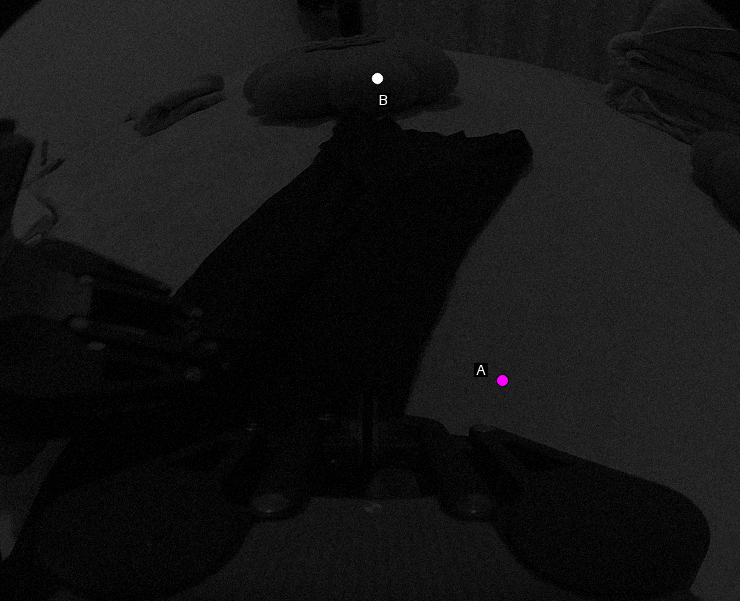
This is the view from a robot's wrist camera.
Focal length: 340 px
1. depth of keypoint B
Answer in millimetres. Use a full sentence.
From the lens, keypoint B is about 389 millimeters away.
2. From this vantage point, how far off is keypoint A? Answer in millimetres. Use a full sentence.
From the look of it, keypoint A is 168 millimeters from the camera.
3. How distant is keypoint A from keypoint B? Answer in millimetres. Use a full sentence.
Keypoint A lies at a distance from keypoint B of about 429 millimeters.
